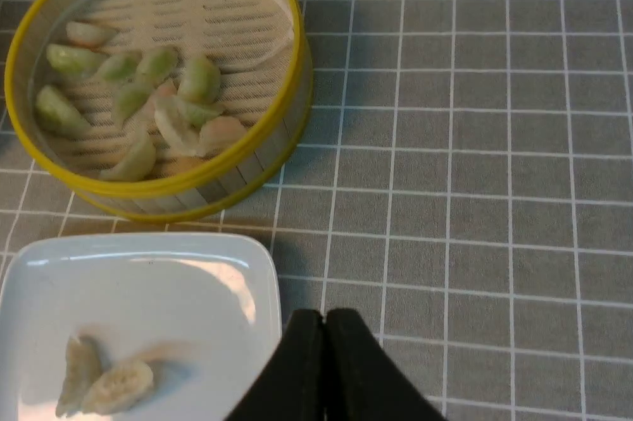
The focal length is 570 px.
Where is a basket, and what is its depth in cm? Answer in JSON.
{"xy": [218, 11], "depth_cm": 54.4}
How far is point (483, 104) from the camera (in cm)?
50.2
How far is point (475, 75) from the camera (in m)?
0.514
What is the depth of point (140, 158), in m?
0.483
